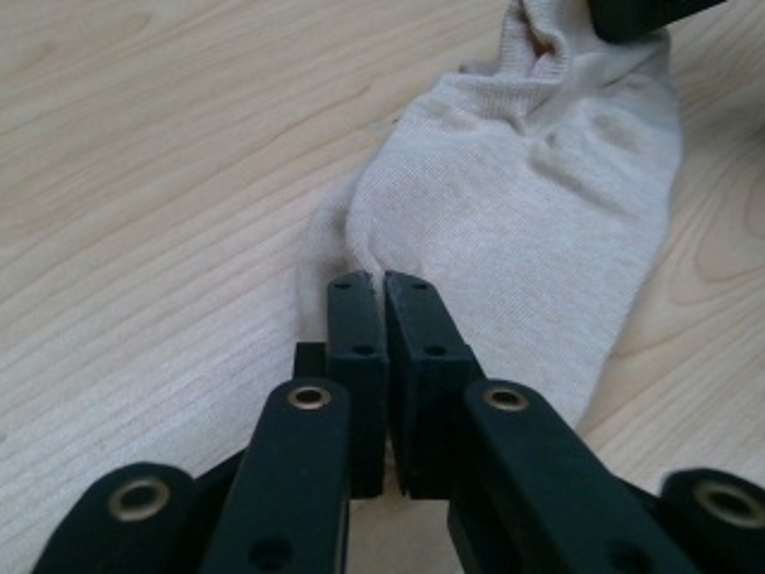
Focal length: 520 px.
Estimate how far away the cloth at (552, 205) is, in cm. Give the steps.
True span ≈ 9.2 cm
Endpoints: (382, 149), (661, 242)
Apparent span = sqrt((661 - 382)^2 + (242 - 149)^2) = 294 px
Depth = focal length * true span / apparent span = 520 * 9.2 / 294 = 16.3 cm
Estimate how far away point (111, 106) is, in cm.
19.3
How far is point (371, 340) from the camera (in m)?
0.08
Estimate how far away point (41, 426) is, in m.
0.13
